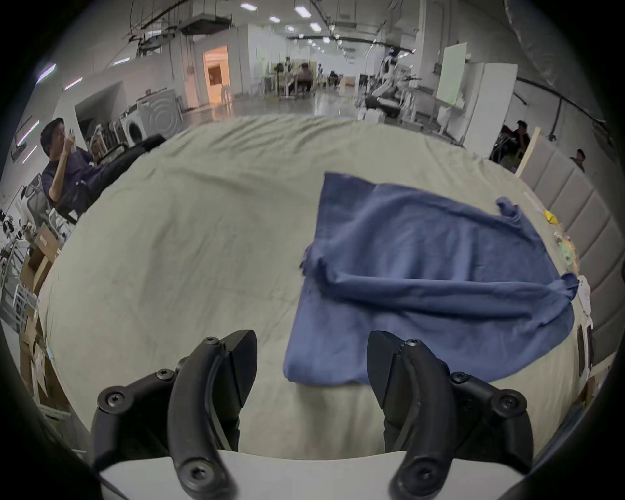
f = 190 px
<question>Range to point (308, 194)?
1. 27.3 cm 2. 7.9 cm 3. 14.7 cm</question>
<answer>1</answer>
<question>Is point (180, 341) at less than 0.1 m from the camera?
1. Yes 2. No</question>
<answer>2</answer>
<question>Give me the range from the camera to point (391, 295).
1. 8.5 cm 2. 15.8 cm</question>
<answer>2</answer>
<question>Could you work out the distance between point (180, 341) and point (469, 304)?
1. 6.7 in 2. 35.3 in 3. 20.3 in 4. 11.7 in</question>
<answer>4</answer>
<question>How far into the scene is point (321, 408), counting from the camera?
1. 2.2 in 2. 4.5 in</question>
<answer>2</answer>
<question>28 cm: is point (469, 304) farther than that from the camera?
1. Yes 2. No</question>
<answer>2</answer>
